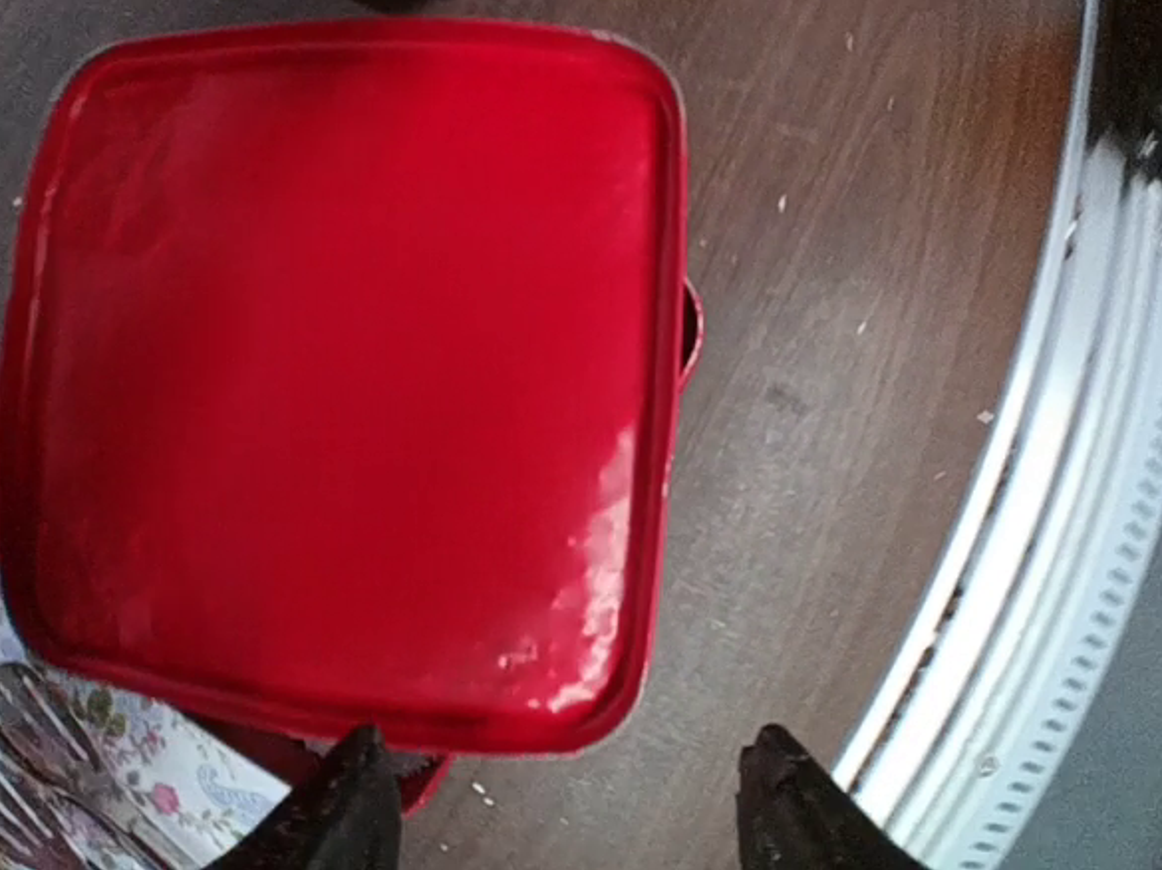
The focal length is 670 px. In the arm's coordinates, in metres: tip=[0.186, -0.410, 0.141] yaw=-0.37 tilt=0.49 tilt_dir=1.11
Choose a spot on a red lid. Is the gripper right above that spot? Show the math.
Red lid: pixel (338, 376)
Going straight down, the gripper lands at: (555, 644)
Error right in the picture ≈ -0.054 m
Error up in the picture ≈ 0.066 m
Picture right, in the arm's axes = (cos(yaw), sin(yaw)) = (cos(-0.37), sin(-0.37)) = (0.932, -0.362)
Picture up, in the arm's axes = (-sin(yaw), cos(yaw)) = (0.362, 0.932)
Move = error right × picture right + error up × picture up = -0.054 × (0.932, -0.362) + 0.066 × (0.362, 0.932) = (-0.026, 0.081) m
Target = tip + move = (0.186, -0.410) + (-0.026, 0.081) = (0.160, -0.329) m
Length of the move = √((-0.026)² + 0.081²) = 0.085 m
Lined up (within 0.02 m)? 0.085 ≥ 0.02, so no
